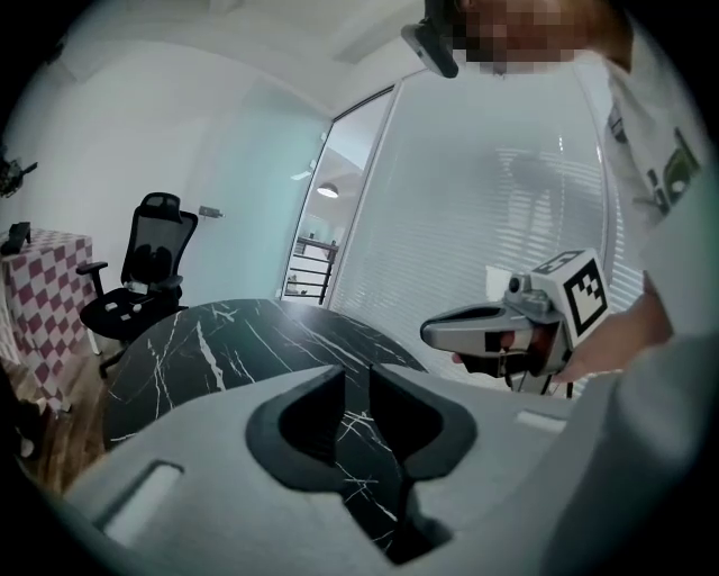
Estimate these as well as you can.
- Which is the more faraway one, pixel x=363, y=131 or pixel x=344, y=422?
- Pixel x=363, y=131
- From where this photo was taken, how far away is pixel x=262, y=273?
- 1576 millimetres
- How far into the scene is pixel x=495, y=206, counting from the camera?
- 470 millimetres
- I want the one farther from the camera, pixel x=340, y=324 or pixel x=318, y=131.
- Pixel x=318, y=131
